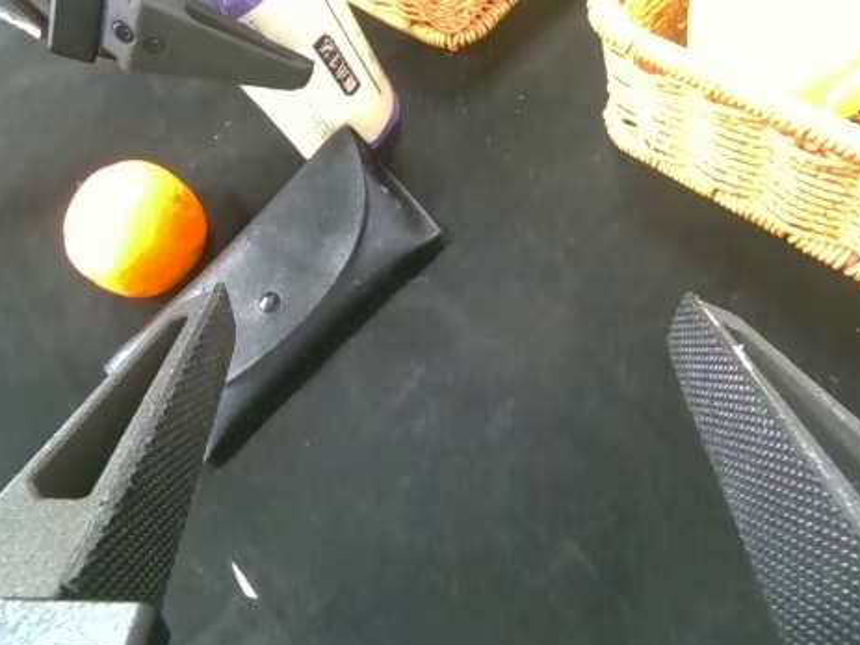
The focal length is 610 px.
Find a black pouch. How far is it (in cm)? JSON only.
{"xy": [342, 238], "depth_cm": 27.7}
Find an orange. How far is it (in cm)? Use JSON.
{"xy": [136, 223], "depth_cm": 31.4}
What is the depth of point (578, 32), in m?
0.303
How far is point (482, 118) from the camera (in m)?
0.307
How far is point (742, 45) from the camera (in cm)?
21.0
